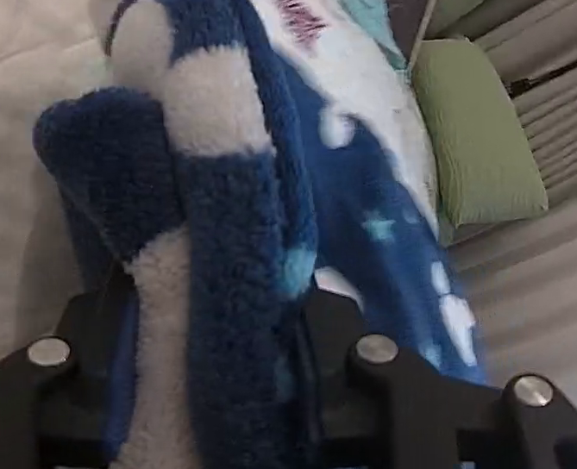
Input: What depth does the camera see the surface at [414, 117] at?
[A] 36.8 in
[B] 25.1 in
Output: [A]
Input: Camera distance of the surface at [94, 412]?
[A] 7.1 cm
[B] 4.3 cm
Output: [A]
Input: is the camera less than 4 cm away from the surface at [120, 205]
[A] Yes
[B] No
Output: [B]
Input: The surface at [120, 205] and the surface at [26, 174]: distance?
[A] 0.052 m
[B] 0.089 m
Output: [B]
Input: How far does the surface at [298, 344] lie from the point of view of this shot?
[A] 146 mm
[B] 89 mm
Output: [B]
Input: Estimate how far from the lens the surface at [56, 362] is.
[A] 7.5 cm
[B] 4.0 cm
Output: [A]
